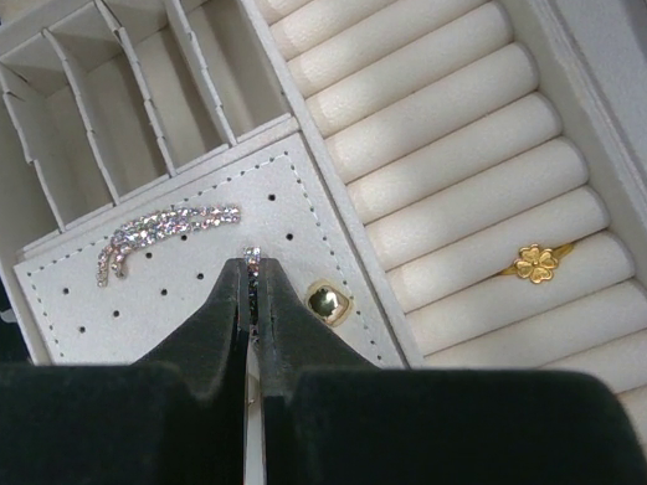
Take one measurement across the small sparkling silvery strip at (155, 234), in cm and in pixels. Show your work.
Actual size ≈ 3.8 cm
Opposite edges: (98, 262), (213, 207)
Apparent size = √((213 − 98)² + (262 − 207)²) = 127 px
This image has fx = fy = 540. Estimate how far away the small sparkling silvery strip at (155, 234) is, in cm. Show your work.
Depth = focal length × actual size / apparent size = 540 × 3.8 / 127 = 16.2 cm
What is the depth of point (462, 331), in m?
0.147
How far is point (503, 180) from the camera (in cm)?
14.5
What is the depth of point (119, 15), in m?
0.173
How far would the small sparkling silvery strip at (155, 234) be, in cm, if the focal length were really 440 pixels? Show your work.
Depth = focal length × actual size / apparent size = 440 × 3.8 / 127 = 13.2 cm
